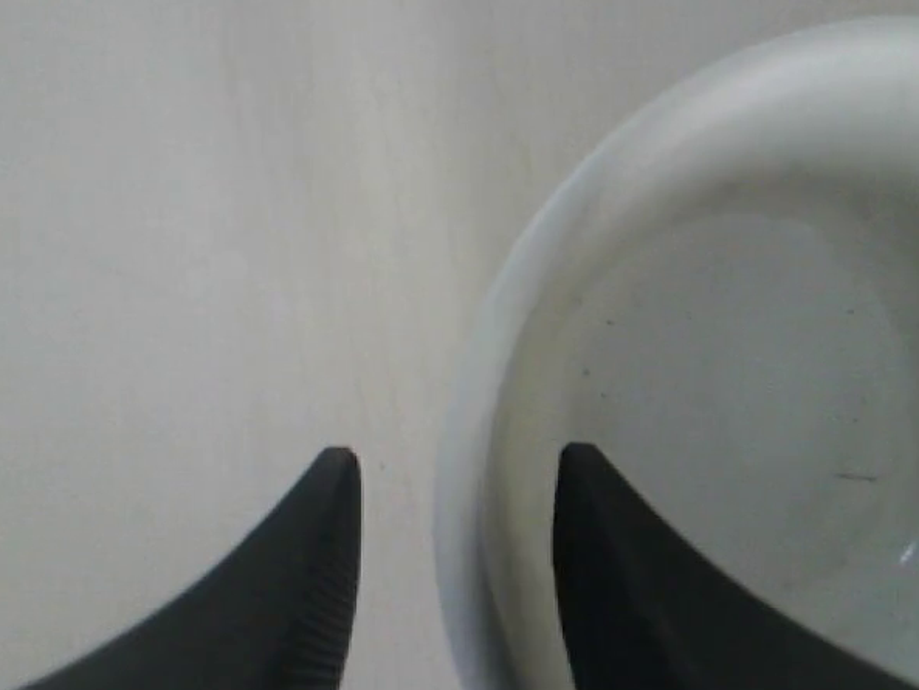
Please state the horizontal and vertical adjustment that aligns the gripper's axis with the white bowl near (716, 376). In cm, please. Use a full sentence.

You point straight at the white bowl near (716, 376) after moving 5.2 centimetres to the right and 0.3 centimetres up.

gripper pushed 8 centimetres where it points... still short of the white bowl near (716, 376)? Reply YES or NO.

NO

